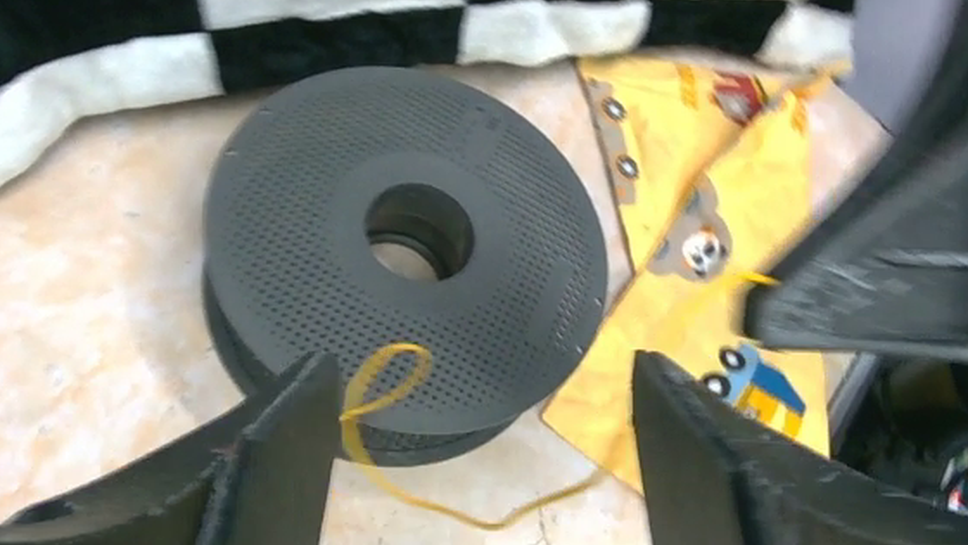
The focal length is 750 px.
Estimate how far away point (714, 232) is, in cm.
50.3
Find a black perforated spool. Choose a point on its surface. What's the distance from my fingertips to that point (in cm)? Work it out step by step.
Where the fingertips would meet: pixel (485, 373), depth ≈ 14.9 cm
Black perforated spool: pixel (379, 153), depth ≈ 37.4 cm
Ahead = object depth − fingertip depth = 37.4 − 14.9 = 22.5 cm
Right of the fingertips ≈ -5.3 cm
Down from the fingertips ≈ -8.0 cm
Distance = √(ahead² + right² + down²) = √(22.5² + (-5.3)² + (-8.0)²) = 24.5 cm
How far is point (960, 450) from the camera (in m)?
0.45
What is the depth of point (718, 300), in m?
0.48
